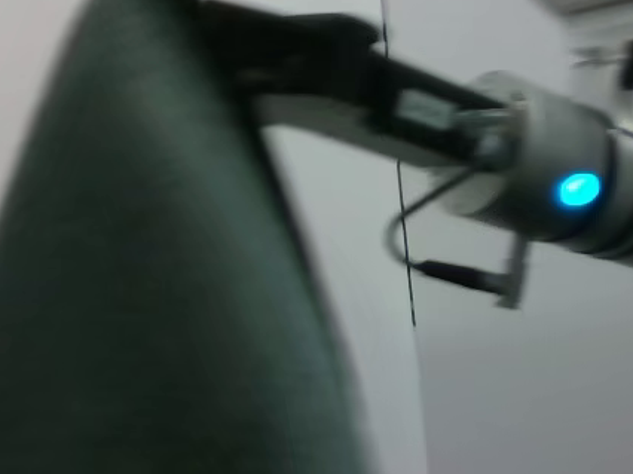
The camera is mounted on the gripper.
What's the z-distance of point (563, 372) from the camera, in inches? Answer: 32.1 inches
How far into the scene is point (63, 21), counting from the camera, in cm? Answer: 61.5 centimeters
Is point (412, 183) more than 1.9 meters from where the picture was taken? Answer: no
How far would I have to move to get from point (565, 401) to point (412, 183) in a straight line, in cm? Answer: 27.0 centimeters
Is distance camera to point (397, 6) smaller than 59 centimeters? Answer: no
